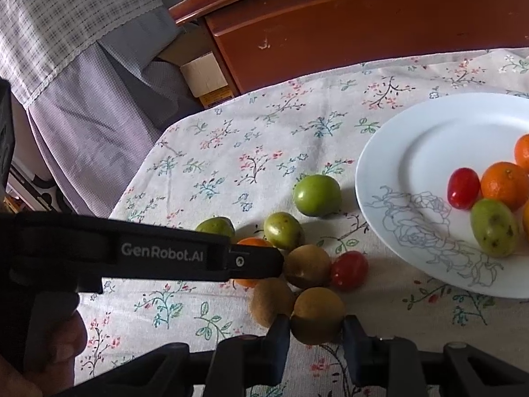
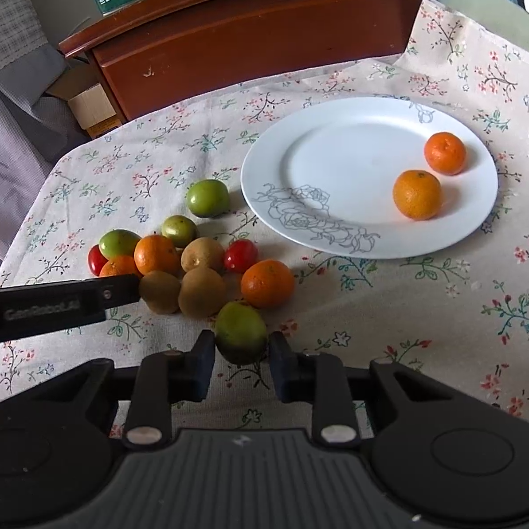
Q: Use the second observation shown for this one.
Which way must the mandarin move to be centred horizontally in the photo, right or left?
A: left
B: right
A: B
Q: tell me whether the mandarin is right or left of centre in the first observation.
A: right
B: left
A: A
